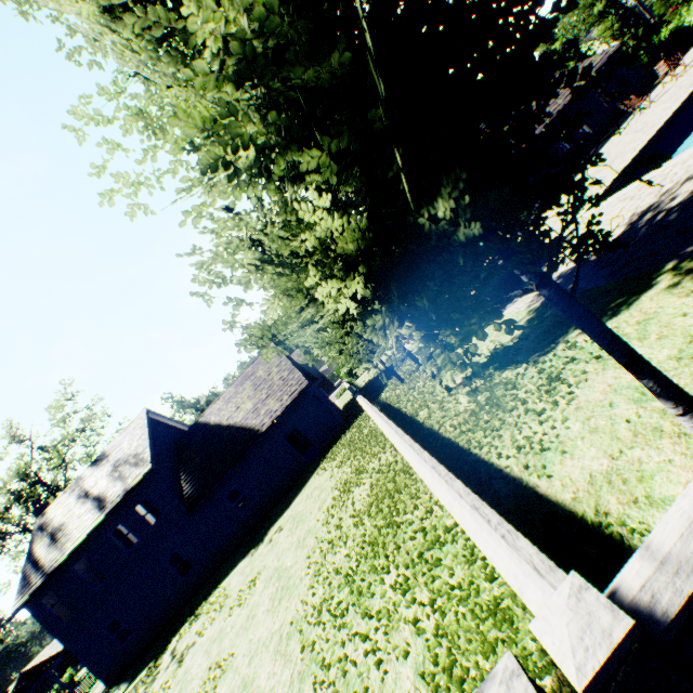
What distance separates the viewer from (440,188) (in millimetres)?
2195

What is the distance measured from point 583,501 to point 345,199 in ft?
12.9

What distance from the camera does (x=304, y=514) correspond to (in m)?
13.0

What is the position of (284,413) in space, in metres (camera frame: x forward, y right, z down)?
(21.11, -3.79, 4.06)

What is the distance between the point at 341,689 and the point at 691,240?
8616 millimetres

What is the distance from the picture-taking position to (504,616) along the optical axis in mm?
3453

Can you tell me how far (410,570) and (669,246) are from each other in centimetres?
711

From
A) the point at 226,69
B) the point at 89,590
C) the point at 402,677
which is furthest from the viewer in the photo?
the point at 89,590

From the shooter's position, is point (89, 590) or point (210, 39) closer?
point (210, 39)

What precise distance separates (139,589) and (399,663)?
23367mm

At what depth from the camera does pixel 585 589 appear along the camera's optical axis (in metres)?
2.03

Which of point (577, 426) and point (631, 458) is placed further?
point (577, 426)

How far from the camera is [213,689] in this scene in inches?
311

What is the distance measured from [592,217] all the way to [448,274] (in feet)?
3.25

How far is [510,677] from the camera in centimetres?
199

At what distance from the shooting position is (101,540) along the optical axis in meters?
20.6

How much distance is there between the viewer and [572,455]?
4.35 metres

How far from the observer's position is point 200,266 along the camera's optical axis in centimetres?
244

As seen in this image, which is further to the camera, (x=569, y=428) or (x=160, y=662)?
(x=160, y=662)

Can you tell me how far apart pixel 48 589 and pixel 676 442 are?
29832 millimetres

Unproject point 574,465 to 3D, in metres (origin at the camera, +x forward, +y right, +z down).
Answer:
(4.21, 2.77, 1.44)

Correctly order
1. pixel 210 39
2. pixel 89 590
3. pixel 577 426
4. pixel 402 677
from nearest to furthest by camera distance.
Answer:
pixel 210 39 < pixel 402 677 < pixel 577 426 < pixel 89 590

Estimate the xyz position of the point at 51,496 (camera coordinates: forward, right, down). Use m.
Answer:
(32.69, -27.84, 14.15)
